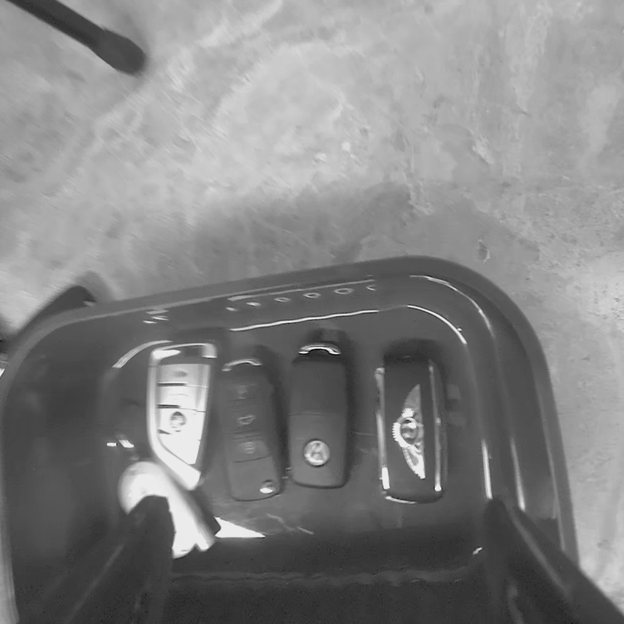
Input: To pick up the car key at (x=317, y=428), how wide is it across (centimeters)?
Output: about 3.2 centimetres
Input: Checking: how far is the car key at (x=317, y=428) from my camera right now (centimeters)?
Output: about 21.7 centimetres
